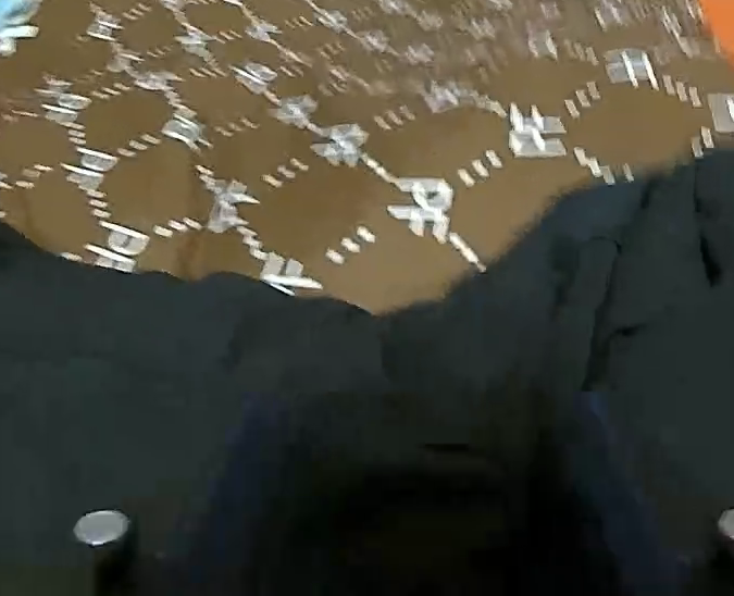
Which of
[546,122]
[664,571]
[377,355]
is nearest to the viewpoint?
[664,571]

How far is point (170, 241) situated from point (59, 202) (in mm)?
76

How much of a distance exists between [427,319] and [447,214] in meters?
0.123

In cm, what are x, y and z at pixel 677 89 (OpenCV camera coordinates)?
(16.3, -10.8, 31.1)

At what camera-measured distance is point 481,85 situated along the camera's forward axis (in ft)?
1.198

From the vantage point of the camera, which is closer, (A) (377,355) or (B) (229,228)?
(A) (377,355)

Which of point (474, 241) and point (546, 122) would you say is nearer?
point (474, 241)

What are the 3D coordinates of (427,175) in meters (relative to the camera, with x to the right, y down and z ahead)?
(0.030, -0.059, 0.321)

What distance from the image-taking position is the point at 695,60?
334 millimetres

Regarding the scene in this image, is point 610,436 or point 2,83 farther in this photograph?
point 2,83

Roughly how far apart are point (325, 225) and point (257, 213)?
42 mm

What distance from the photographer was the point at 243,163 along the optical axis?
1.209ft

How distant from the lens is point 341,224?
1.032ft

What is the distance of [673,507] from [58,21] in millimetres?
716

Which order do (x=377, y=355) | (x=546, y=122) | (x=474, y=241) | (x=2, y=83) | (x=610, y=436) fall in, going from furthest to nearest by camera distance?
(x=2, y=83)
(x=546, y=122)
(x=474, y=241)
(x=377, y=355)
(x=610, y=436)

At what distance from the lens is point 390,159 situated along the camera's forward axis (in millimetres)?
335

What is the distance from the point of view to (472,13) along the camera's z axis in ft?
1.908

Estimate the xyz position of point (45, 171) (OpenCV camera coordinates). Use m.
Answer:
(-0.192, -0.070, 0.358)

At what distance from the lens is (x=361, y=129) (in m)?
0.360

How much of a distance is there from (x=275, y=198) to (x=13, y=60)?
44.7 centimetres

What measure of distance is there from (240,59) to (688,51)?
378 millimetres

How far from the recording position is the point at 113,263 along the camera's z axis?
31.7 cm

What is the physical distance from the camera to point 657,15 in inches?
17.70
